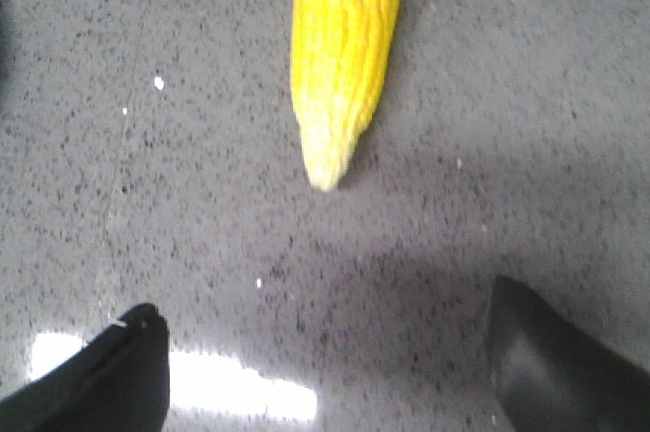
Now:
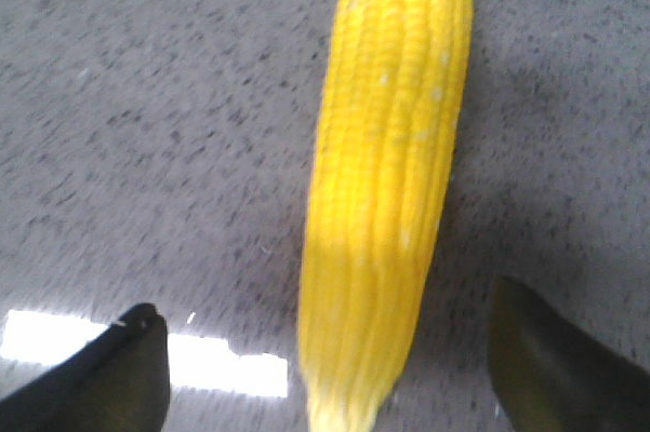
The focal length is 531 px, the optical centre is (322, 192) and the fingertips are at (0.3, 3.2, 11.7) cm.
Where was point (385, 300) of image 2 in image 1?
[355, 33]
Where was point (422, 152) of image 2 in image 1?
out of view
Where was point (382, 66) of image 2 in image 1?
out of view
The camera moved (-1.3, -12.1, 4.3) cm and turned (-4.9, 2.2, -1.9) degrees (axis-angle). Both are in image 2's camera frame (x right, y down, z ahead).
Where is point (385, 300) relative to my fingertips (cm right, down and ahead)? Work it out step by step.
Same point in image 1: (355, 33)
Lens distortion: small
With the camera's turn undone = (355, 33) rotated by (4.9, -2.2, 1.9) degrees = (341, -17)
Disparity in y = -17 - 300 = -317 px
Pixels from centre = -17 - 192 = -209 px
Depth = (focal length * move down - pixels from centre * move ahead) / disparity = (531 * (-12.1) - (-209) * 4.3) / (-317) = (-6425.1 - (-898.7)) / (-317) = -5526.4 / (-317) = 17.4 cm
Right of the camera = (x - centre x) * depth / focal length = (385 - 322) * 17.4 / 531 = 2.1 cm
Down from the camera = (y - centre y) * depth / focal length = (300 - 192) * 17.4 / 531 = 3.5 cm
From the fingertips = (right, down, depth) - fingertips = (2.1, 3.5, 17.4) - (0.3, 3.2, 11.7) = (1.8, 0.3, 5.7) cm
Is that point where the fingertips would close? no
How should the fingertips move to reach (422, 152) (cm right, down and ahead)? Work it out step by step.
Same point in image 1: out of view, so can't triangulate
Depth ~ 17.9 cm
Right of the camera = (x - centre x) * depth / focal length = (422 - 322) * 17.9 / 531 = 3.4 cm
Down from the camera = (y - centre y) * depth / focal length = (152 - 192) * 17.9 / 531 = -1.3 cm
From the fingertips = (right, down, depth) - fingertips = (3.4, -1.3, 17.9) - (0.3, 3.2, 11.7) = (3.1, -4.5, 6.2) cm
Is that point where the fingertips would close? no
